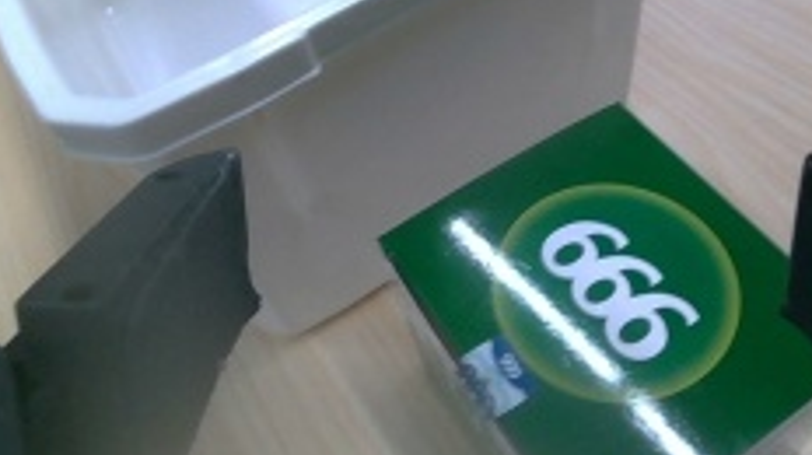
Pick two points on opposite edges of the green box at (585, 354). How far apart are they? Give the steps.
Physical size ≈ 7.4 cm
Endpoints: (488, 418), (764, 238)
Apparent size = √((764 - 488)² + (418 - 238)²) = 330 px
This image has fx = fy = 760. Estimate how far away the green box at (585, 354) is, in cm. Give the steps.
Distance = focal length × physical size / apparent size = 760 × 7.4 / 330 = 17.0 cm
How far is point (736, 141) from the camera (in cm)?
27.9
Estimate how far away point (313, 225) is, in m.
0.210
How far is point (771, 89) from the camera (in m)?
0.292
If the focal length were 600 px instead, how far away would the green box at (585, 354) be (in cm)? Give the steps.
Distance = focal length × physical size / apparent size = 600 × 7.4 / 330 = 13.5 cm
